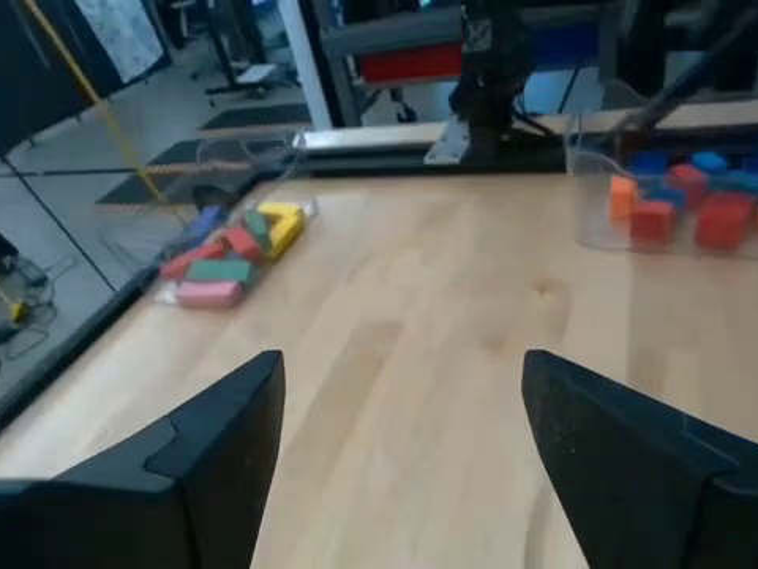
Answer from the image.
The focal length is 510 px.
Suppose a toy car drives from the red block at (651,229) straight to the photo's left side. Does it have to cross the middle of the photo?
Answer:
Yes.
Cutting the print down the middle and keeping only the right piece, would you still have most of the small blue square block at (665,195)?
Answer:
Yes.
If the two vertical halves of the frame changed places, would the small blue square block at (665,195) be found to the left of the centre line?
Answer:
Yes.
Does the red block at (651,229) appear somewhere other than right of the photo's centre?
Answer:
No.
